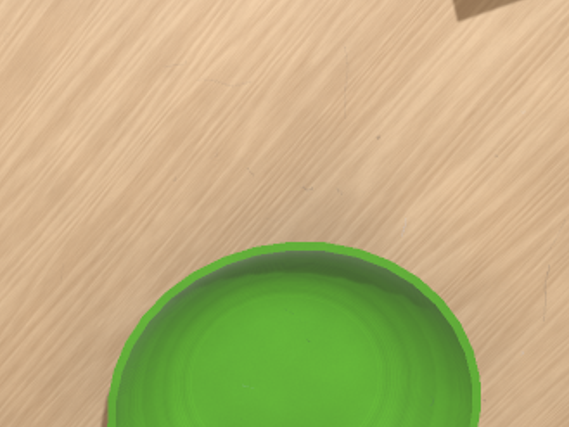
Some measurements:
The depth of the bowl at (294,405) is 0.368 metres.
The distance from the bowl at (294,405) to the spot at pixel (73,280) is 0.097 metres.
The depth at the spot at pixel (389,140) is 0.345 metres.
Relative to the camera, the spot at pixel (256,332) sits at a depth of 0.357 metres.
The picture puts the spot at pixel (73,280) at a depth of 0.346 metres.
From where the picture was taken, the spot at pixel (83,49) is about 0.322 metres away.
The depth of the spot at pixel (393,149) is 0.346 metres.
